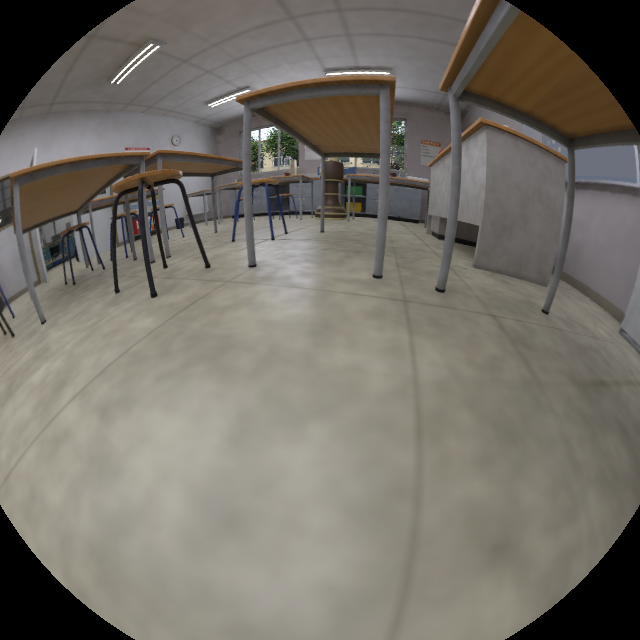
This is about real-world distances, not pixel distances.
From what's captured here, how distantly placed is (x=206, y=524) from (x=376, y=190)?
5.181m

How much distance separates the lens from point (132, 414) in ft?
0.795

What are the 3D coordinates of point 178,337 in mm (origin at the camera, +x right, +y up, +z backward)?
(-322, -40, -436)

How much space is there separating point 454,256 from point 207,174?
2544 millimetres

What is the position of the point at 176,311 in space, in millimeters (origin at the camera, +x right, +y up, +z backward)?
(-411, 24, -547)

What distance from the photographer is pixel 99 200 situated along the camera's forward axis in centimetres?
134.0

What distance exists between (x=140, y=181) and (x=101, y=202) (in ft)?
7.187

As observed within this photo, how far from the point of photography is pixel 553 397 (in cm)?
24.7

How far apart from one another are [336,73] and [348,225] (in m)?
3.380

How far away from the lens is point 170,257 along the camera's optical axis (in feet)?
4.092

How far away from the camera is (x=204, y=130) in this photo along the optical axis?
418.4 cm

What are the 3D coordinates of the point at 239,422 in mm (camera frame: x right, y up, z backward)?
(-109, -139, -266)

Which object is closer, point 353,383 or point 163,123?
point 353,383

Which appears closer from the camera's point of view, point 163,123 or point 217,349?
point 217,349

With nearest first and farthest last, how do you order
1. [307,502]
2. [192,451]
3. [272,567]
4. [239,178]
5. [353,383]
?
1. [272,567]
2. [307,502]
3. [192,451]
4. [353,383]
5. [239,178]

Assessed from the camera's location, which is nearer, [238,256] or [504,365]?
[504,365]

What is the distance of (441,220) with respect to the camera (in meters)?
1.933

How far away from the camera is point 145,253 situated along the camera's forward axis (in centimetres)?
58.4

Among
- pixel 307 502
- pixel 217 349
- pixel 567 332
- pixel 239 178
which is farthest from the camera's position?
pixel 239 178

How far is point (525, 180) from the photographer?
696mm

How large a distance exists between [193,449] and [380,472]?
231mm

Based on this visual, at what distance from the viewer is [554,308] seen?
2.052ft

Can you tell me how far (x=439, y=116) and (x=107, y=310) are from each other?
262.98 inches
